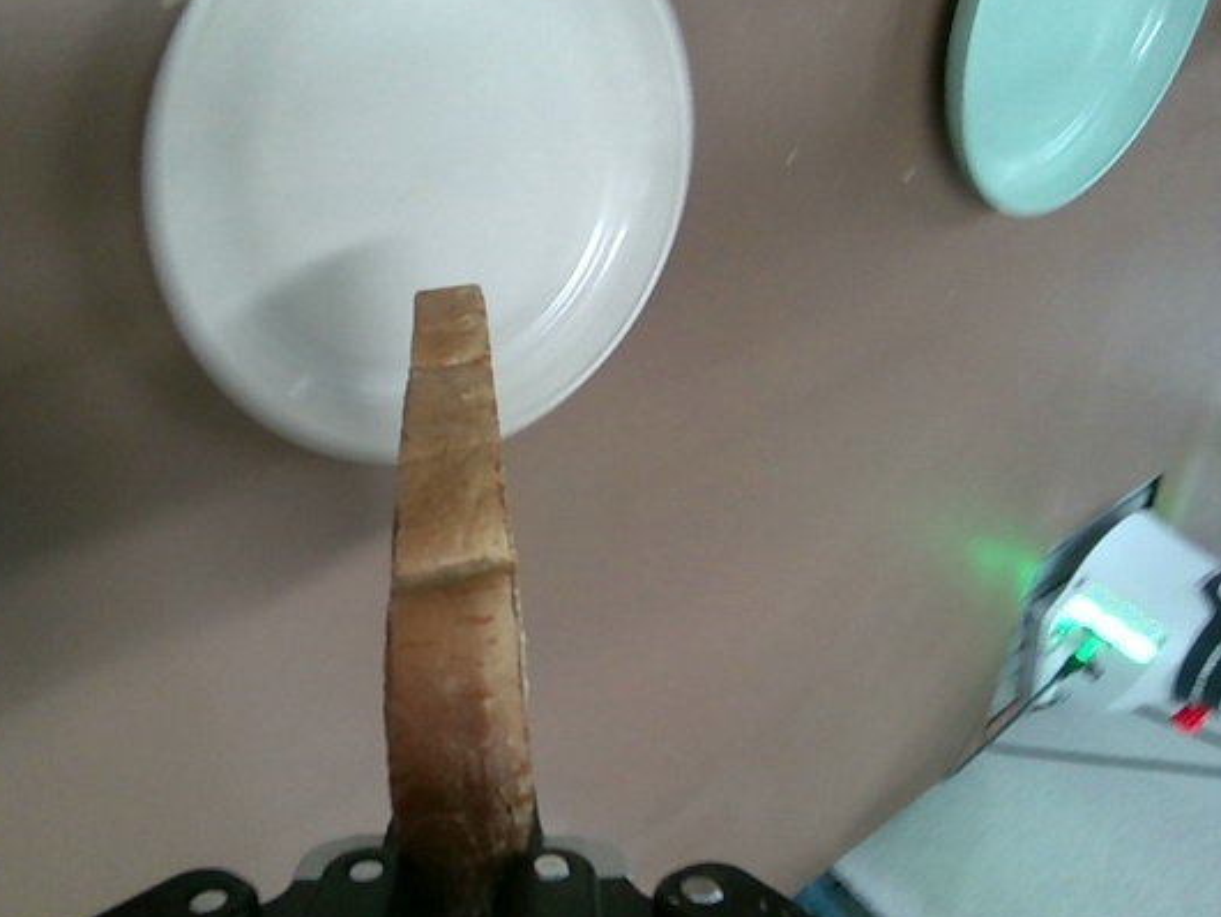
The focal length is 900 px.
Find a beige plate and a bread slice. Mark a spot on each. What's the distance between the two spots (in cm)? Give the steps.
Beige plate: at (316, 107), depth: about 28.7 cm
Bread slice: at (461, 588), depth: about 11.8 cm
Offset in the image plane: about 14.4 cm
Depth offset = 28.7 - 11.8 = 16.9 cm
Distance = sqrt(offset in the image plane^2 + depth offset^2) = sqrt(14.4^2 + 16.9^2) = 22.2 cm
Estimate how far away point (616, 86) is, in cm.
33.7
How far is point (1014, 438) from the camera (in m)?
0.66
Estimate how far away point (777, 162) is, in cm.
41.0
